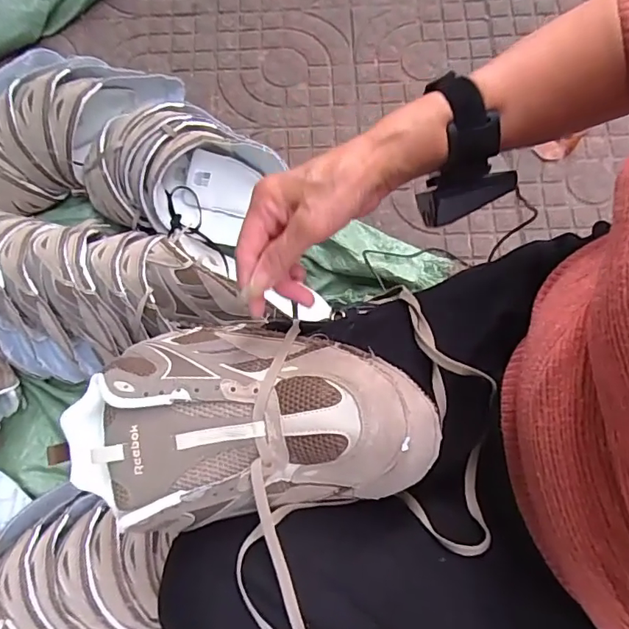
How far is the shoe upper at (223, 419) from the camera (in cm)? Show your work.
Edges: (71, 466), (437, 407)
Actual size ≈ 27.2 cm
Size in the image = √((437 - 71)² + (466 - 407)²) = 371 px
Focal length ≈ 500 px
Depth = focal length × actual size / size in the image = 500 × 27.2 / 371 = 36.7 cm
